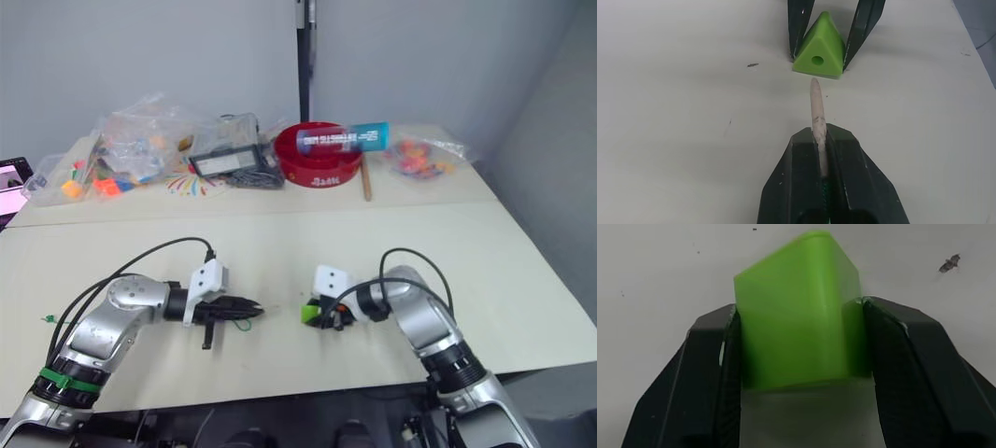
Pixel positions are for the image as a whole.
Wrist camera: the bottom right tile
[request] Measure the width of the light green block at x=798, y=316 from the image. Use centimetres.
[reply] 2.8 centimetres
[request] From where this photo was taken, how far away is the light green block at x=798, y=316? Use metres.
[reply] 0.081 metres
